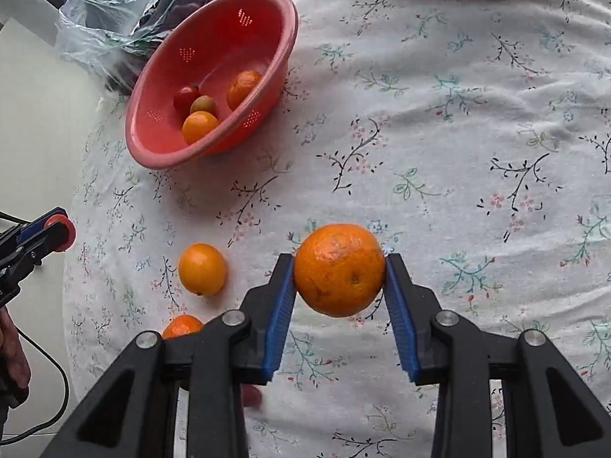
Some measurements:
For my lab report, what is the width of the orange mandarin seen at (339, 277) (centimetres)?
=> 3.5
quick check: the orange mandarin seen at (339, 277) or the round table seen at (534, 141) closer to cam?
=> orange mandarin
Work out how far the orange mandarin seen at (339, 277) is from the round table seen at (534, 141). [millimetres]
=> 162
